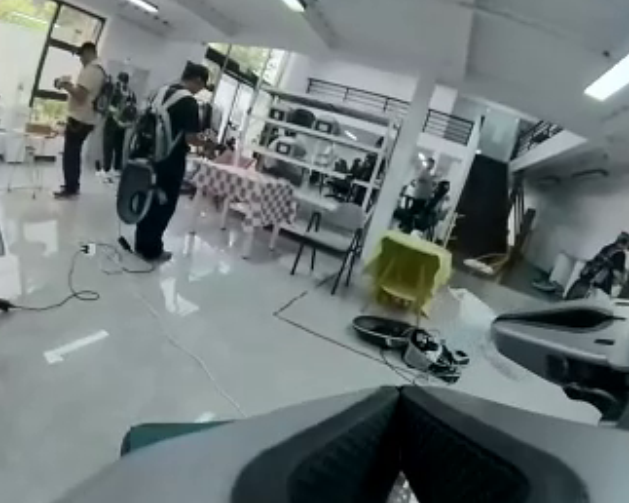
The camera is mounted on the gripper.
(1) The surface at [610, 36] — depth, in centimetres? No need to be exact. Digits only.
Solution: 118
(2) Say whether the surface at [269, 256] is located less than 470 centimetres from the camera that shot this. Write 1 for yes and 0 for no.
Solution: 1
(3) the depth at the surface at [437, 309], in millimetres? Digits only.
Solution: 2819
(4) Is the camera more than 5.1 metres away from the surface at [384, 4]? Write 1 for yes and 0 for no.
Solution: 0
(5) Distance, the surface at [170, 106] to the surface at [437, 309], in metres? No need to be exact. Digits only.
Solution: 2.93
